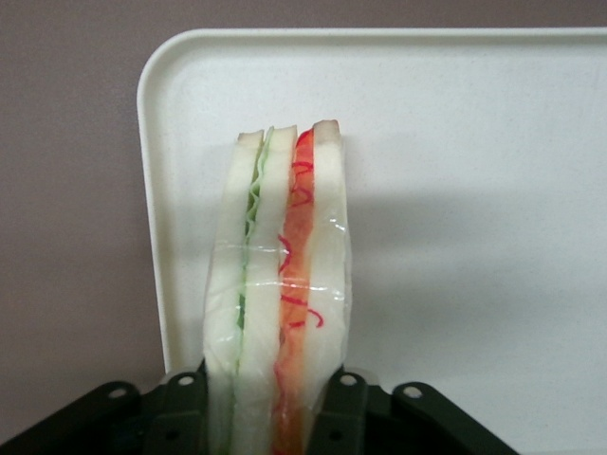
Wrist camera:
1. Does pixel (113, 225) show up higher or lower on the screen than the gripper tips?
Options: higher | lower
higher
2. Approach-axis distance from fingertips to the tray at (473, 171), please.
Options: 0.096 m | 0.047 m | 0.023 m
0.047 m
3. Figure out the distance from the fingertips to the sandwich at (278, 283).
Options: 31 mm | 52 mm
52 mm
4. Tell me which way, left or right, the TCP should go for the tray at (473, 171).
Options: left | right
right
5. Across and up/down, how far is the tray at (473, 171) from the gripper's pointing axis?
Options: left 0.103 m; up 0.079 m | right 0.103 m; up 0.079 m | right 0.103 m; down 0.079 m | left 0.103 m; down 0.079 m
right 0.103 m; up 0.079 m
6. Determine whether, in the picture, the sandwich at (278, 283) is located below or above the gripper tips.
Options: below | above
above
